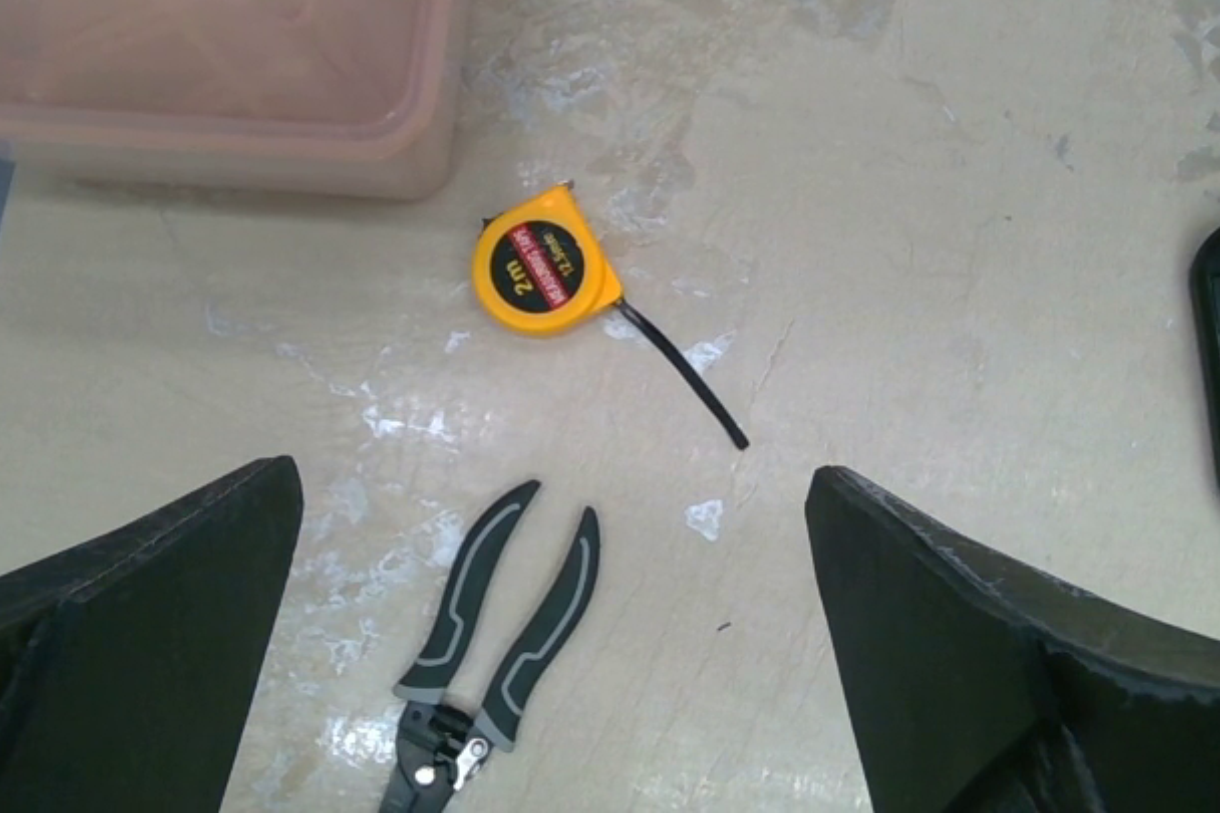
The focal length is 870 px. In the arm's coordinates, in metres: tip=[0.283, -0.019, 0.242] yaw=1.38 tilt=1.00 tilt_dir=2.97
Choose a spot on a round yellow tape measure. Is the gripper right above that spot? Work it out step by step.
Round yellow tape measure: at (544, 280)
Spot straight below the gripper: (585, 475)
Offset right in the picture ≈ -0.017 m
Offset up in the picture ≈ 0.082 m
Picture right, in the arm's axes = (cos(yaw), sin(yaw)) = (cos(1.38), sin(1.38)) = (0.190, 0.982)
Picture up, in the arm's axes = (-sin(yaw), cos(yaw)) = (-0.982, 0.190)
Move = offset right * picture right + offset up * picture up = -0.017 * (0.190, 0.982) + 0.082 * (-0.982, 0.190) = (-0.084, -0.001) m
New position = tip + move = (0.283, -0.019) + (-0.084, -0.001) = (0.199, -0.020) m
Distance to move = sqrt((-0.084)^2 + (-0.001)^2) = 0.084 m
Lined up (within 0.02 m)? 0.084 >= 0.02, so no
